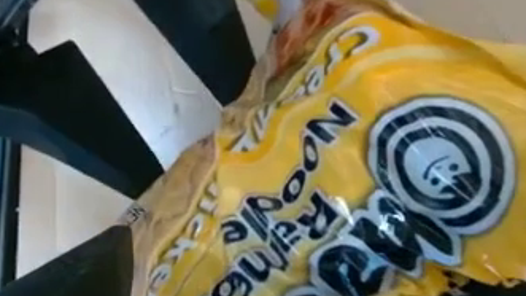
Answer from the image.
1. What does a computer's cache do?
It keeps frequently used data close at hand so it can be accessed faster.
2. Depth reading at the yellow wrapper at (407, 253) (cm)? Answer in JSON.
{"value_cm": 8.4}
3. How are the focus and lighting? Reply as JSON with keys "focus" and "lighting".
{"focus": "somewhat blurry", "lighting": "bright, with some glare"}
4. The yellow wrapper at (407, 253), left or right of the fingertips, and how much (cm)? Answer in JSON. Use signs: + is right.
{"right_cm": 1.5}
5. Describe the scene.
A shiny, mostly yellow packet with dark lettering and a round smiling-face logo fills the right side of the view. Black gripper parts reach in from the left and top. Behind them is a pale surface.
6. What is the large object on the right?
It is a packet of ramen noodles.
